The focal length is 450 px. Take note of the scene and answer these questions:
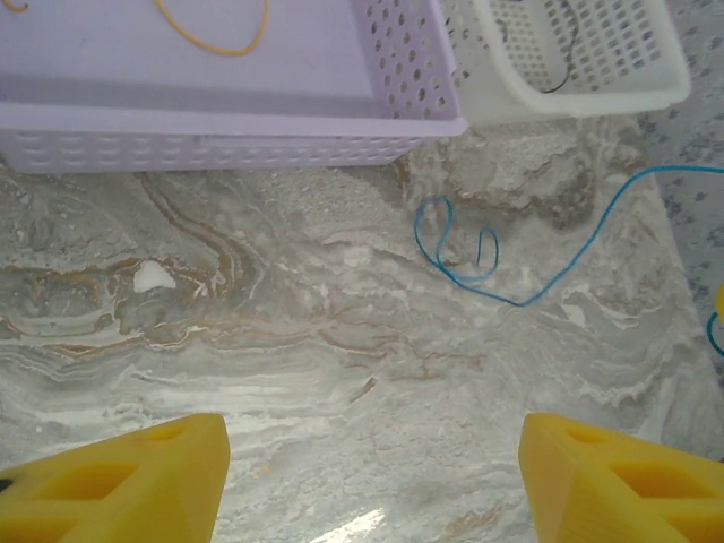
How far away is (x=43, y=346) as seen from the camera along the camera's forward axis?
217 millimetres

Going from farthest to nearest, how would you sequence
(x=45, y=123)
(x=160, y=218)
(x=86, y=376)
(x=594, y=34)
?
(x=594, y=34), (x=160, y=218), (x=86, y=376), (x=45, y=123)

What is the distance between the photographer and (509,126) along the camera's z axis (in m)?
0.431

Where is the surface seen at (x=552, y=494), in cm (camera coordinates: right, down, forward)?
(3.3, 4.0, 7.9)

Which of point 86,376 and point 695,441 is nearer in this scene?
point 86,376

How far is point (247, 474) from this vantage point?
0.251 metres

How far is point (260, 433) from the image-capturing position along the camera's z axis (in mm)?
259

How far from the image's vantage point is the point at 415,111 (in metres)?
0.311

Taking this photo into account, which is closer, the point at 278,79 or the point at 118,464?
the point at 118,464

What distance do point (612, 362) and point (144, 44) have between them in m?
0.471

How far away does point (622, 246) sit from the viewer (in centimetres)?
48.3

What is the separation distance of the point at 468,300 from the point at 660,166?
0.442 m

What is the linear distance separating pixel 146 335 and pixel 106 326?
0.020 m

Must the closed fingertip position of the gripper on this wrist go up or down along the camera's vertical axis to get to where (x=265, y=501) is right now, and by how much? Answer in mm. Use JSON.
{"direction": "down", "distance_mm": 96}

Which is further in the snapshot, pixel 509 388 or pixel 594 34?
pixel 594 34

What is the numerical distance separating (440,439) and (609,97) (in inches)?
10.97

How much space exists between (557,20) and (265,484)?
1.712 feet

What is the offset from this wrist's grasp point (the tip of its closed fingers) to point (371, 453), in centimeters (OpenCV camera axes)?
(0.1, 8.4, 19.8)

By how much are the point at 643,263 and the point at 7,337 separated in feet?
1.847

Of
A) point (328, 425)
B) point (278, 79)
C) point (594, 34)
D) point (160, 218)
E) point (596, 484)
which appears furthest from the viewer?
point (594, 34)

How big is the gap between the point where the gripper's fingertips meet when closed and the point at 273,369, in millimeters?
189

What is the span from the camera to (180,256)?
258mm

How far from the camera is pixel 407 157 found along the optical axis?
35.8 centimetres

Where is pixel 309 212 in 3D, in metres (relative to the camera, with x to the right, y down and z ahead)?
(-0.040, -0.041, 0.305)

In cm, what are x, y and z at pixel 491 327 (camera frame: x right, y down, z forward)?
(10.2, 4.5, 36.5)

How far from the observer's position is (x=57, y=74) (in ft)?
0.797

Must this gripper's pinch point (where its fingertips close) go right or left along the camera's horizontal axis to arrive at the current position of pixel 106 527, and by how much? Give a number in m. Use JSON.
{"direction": "left", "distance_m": 0.034}
